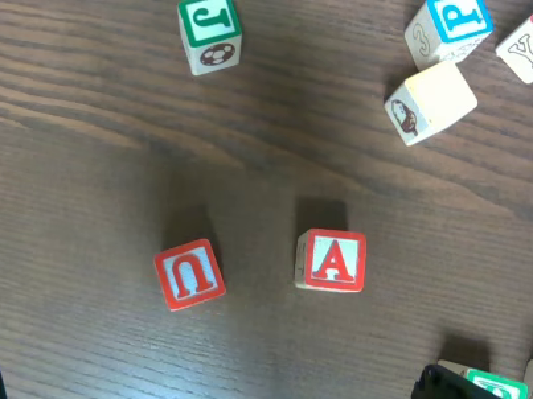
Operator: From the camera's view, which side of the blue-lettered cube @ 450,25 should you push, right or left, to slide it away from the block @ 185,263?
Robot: left
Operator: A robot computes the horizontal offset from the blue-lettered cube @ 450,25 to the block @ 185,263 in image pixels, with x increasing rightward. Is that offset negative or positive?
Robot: negative
